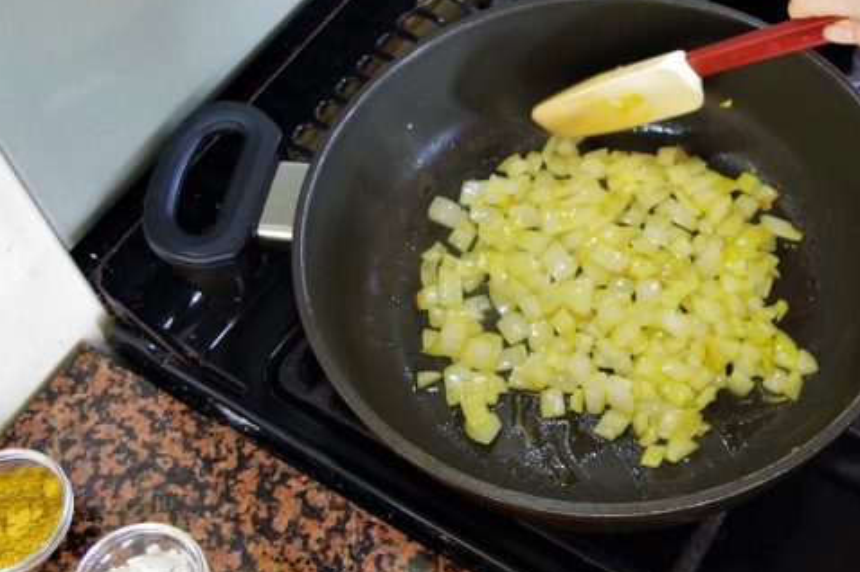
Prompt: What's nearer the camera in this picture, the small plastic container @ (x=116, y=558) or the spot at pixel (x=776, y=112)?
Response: small plastic container @ (x=116, y=558)

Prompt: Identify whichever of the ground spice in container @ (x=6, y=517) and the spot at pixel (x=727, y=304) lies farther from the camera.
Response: spot at pixel (x=727, y=304)

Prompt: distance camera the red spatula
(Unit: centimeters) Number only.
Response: 65.1

